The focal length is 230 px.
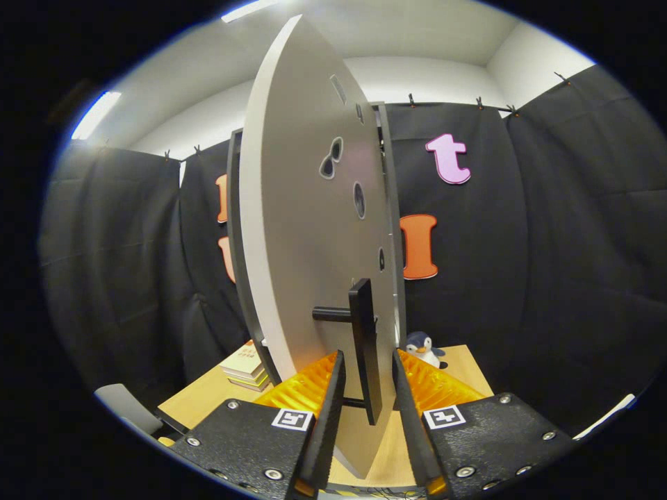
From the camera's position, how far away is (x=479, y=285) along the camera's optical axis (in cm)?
74.2

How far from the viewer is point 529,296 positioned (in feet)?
2.121

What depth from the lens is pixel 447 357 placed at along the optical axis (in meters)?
0.705

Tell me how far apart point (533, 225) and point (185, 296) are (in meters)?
1.619

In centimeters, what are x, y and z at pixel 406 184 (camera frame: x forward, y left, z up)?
(76.7, -25.7, 27.8)

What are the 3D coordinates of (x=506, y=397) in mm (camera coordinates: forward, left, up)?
(49, -63, -65)

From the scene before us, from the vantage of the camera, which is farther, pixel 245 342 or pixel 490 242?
pixel 245 342

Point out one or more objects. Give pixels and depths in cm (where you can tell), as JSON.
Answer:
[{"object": "bench", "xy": [463, 371], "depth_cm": 59.2}, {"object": "handle", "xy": [365, 347]}, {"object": "shoe cabinet door", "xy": [303, 236]}, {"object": "small toy penguin", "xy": [423, 347], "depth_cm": 61.5}]

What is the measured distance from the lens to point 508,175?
2.097ft

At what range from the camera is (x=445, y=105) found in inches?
26.40

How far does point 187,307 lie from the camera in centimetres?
97.3

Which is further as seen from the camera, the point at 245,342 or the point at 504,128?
the point at 245,342

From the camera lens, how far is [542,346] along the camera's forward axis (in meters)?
0.559

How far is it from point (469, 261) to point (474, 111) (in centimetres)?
74.0

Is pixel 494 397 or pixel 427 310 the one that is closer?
pixel 494 397

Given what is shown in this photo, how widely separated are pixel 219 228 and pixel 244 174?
95.4 centimetres

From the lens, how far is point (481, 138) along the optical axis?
2.144 ft

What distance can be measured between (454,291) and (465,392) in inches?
32.46
